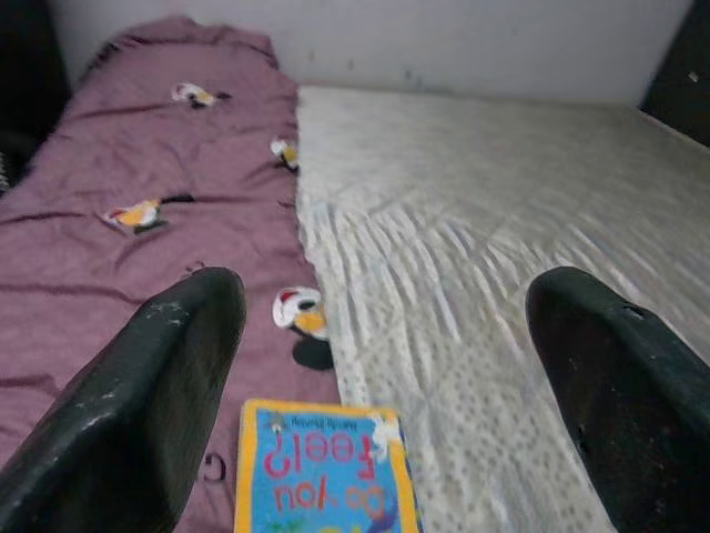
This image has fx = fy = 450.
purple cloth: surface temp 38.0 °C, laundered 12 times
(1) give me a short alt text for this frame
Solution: Open gripper above a bed with a children's book
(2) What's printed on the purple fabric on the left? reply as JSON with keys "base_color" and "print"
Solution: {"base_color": "purple", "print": "cartoon characters"}
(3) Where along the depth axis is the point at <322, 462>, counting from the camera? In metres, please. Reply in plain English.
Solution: Looks like 0.411 m.
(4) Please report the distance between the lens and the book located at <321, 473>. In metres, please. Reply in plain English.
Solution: Its depth is about 0.403 m.
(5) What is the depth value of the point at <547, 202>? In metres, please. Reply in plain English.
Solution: 0.924 m, roughly.
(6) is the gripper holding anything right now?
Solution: No, the jaws are open with nothing between them.
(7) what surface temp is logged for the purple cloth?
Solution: 38.0 °C
